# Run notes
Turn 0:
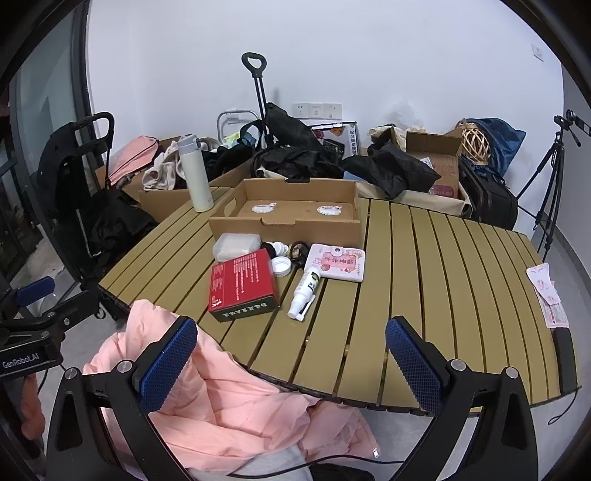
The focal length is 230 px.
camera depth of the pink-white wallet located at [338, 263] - 40.2 cm
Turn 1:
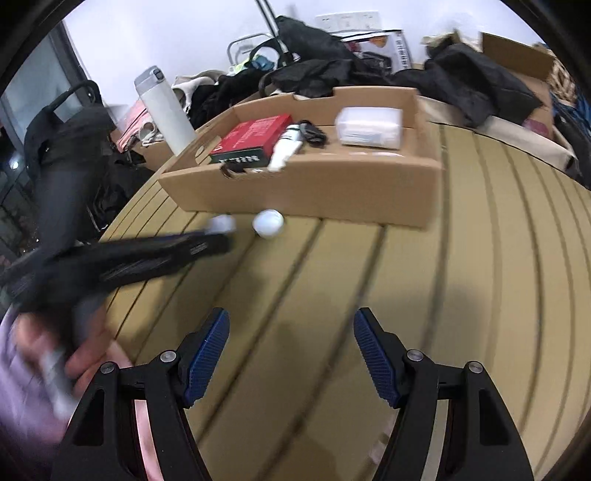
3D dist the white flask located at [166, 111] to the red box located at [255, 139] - 22.0 cm
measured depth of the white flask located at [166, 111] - 32.4 cm
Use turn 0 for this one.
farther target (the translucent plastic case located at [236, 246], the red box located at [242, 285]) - the translucent plastic case
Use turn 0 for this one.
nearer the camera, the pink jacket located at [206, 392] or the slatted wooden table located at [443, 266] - the pink jacket
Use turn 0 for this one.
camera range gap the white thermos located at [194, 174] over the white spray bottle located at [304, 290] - 21.7 cm
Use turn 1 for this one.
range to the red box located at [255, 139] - 28.9 cm
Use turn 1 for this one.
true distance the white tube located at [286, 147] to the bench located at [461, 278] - 25.0 cm
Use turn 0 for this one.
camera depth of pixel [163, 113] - 121.2 cm
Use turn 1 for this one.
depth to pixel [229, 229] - 19.1 cm
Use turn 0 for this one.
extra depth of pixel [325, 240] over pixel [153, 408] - 38.5 cm
